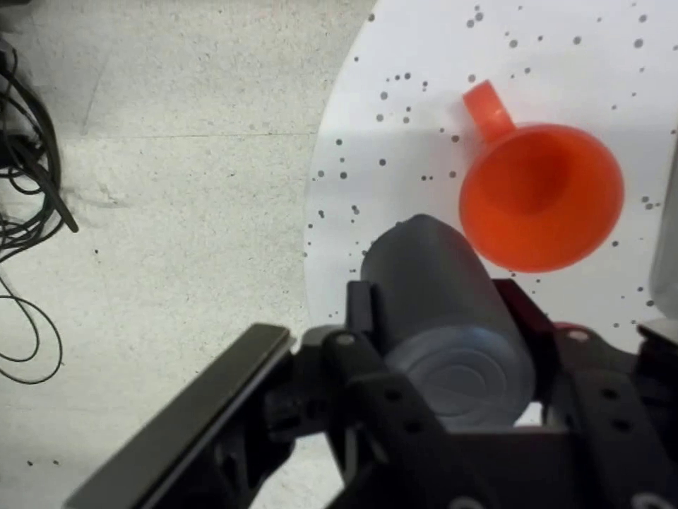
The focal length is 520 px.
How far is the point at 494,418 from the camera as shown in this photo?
137 mm

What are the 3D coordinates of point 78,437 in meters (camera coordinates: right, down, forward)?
(-0.603, 0.424, 1.214)

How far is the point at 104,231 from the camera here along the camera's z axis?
969mm

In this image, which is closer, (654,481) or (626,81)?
(654,481)

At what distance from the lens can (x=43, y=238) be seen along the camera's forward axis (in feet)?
3.252

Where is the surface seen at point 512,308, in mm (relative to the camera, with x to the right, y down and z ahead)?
(50, 16, 148)

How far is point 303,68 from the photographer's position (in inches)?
30.78

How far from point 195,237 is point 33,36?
405mm

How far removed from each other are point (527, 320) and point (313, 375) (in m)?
0.060

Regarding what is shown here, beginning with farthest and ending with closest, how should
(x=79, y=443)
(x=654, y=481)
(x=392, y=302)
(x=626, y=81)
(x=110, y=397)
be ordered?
(x=79, y=443)
(x=110, y=397)
(x=626, y=81)
(x=392, y=302)
(x=654, y=481)

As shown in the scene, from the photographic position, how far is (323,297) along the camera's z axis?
0.900 ft

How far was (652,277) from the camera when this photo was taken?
9.21 inches

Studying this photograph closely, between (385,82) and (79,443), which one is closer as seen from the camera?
(385,82)

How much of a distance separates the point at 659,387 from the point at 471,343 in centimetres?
4.2

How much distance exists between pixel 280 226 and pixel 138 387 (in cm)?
51.3

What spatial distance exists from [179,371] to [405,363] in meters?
1.030

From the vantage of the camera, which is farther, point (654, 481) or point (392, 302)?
point (392, 302)

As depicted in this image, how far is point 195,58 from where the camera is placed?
808 millimetres

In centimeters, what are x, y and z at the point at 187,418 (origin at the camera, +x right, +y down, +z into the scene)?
(-2.8, 3.0, 9.6)

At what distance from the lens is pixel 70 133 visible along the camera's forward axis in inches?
35.41

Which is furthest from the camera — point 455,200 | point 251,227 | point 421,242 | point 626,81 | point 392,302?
point 251,227

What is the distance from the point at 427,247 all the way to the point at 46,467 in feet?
4.713

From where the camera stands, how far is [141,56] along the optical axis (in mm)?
822
